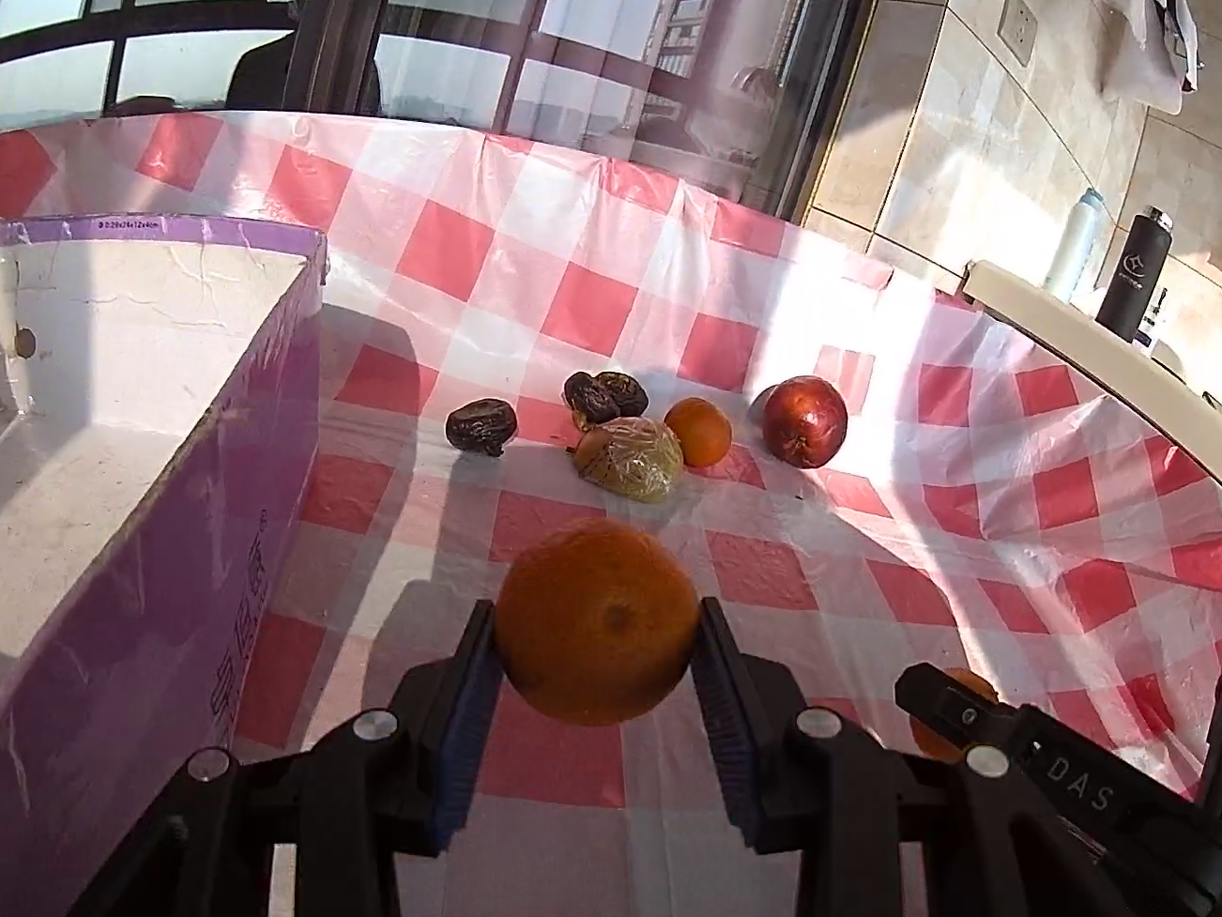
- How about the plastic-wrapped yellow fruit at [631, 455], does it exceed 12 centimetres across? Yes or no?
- No.
